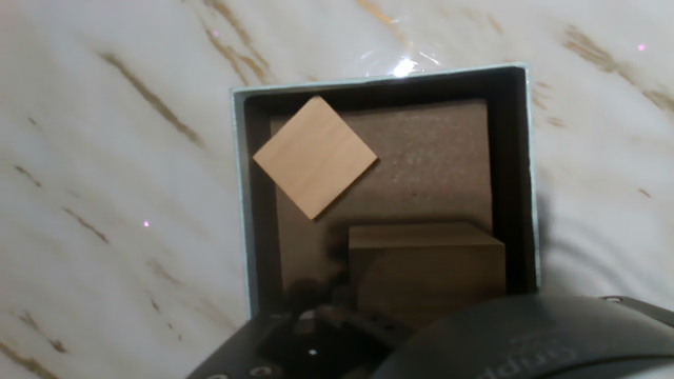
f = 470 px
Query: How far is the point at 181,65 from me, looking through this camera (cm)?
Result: 26.7cm.
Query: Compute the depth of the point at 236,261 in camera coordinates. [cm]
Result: 27.2cm.
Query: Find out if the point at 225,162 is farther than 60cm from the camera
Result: No.
